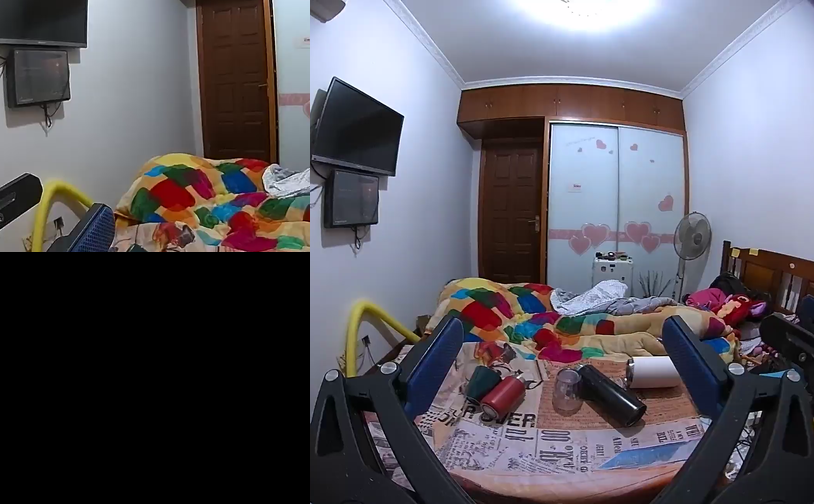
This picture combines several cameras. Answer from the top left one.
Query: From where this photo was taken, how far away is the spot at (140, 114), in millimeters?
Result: Its depth is about 2435 millimeters.
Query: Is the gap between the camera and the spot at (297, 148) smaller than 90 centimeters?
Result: No
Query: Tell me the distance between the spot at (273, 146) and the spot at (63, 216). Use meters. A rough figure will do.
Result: Roughly 1.75 meters in a straight line.
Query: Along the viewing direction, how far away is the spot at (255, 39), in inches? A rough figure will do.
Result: It's about 110 inches away.
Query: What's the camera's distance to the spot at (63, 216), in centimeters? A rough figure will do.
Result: About 167 centimeters.
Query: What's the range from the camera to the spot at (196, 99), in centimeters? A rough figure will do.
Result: Somewhere near 328 centimeters.
